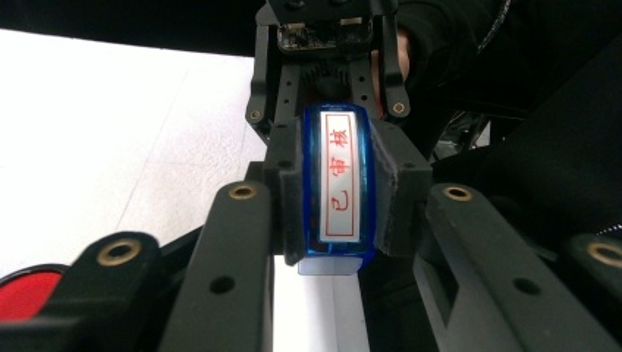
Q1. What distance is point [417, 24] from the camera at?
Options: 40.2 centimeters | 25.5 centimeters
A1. 25.5 centimeters

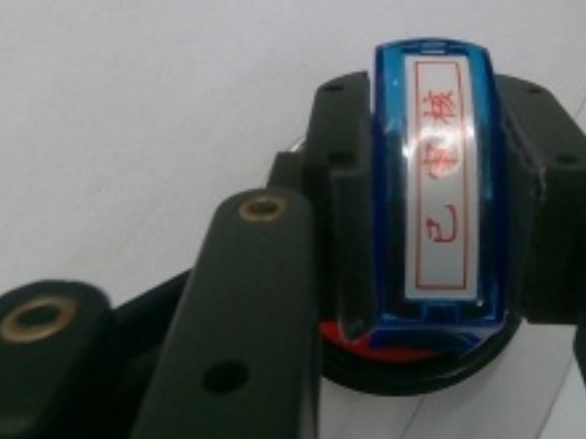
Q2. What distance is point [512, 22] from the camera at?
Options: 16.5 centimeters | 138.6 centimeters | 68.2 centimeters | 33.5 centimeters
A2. 16.5 centimeters

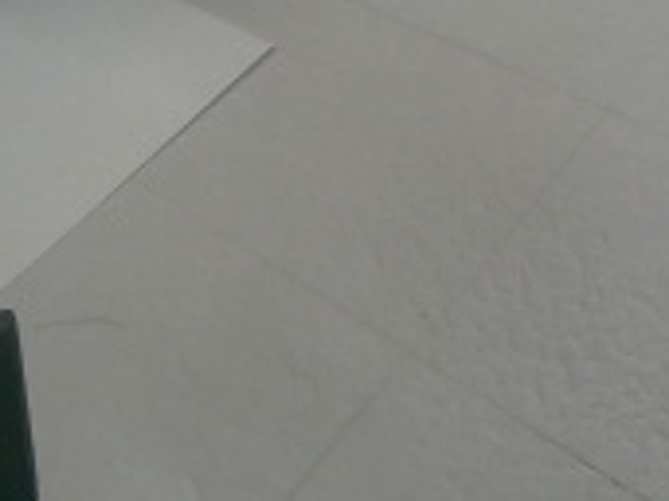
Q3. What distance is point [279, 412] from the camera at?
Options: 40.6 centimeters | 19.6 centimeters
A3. 19.6 centimeters

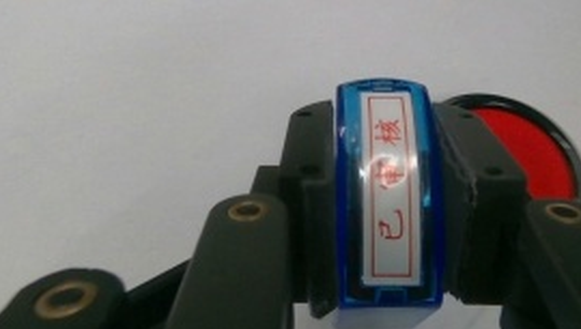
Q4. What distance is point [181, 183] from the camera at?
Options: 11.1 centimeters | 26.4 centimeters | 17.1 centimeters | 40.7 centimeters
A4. 17.1 centimeters

